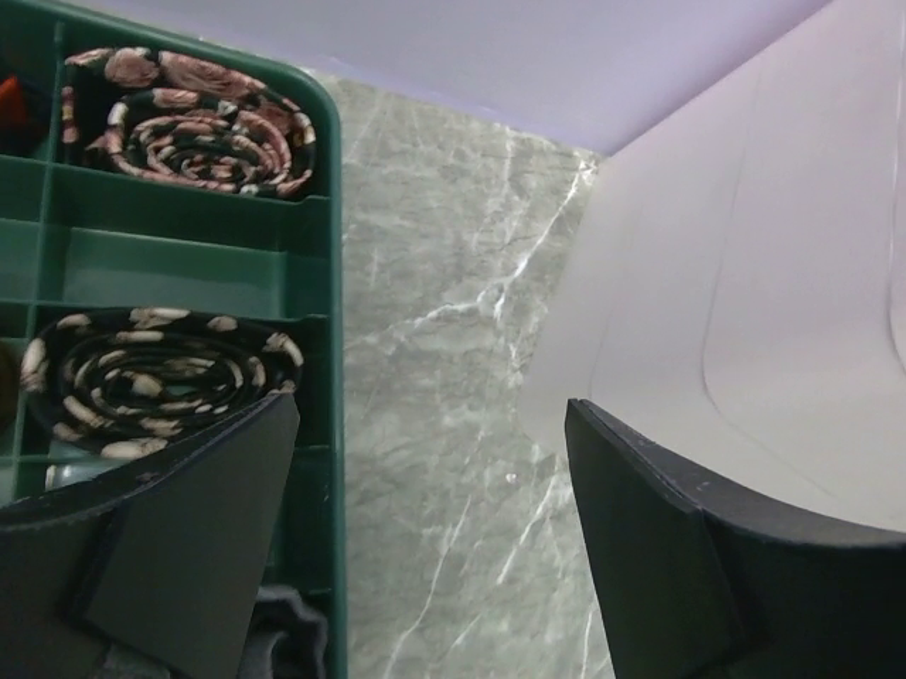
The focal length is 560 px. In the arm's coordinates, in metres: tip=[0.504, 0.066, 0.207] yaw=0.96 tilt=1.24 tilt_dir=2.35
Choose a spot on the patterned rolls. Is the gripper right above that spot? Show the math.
Patterned rolls: pixel (184, 120)
Spot straight below the gripper: (325, 449)
Offset right in the image ≈ -0.078 m
Offset up in the image ≈ 0.157 m
Image right, in the arm's axes = (cos(yaw), sin(yaw)) = (cos(0.96), sin(0.96)) = (0.574, 0.819)
Image up, in the arm's axes = (-sin(yaw), cos(yaw)) = (-0.819, 0.574)
Move = offset right × image right + offset up × image up = -0.078 × (0.574, 0.819) + 0.157 × (-0.819, 0.574) = (-0.173, 0.026) m
Target = tip + move = (0.504, 0.066) + (-0.173, 0.026) = (0.331, 0.092) m
Distance to move = √((-0.173)² + 0.026²) = 0.175 m
Lined up (within 0.02 m)? 0.175 ≥ 0.02, so no
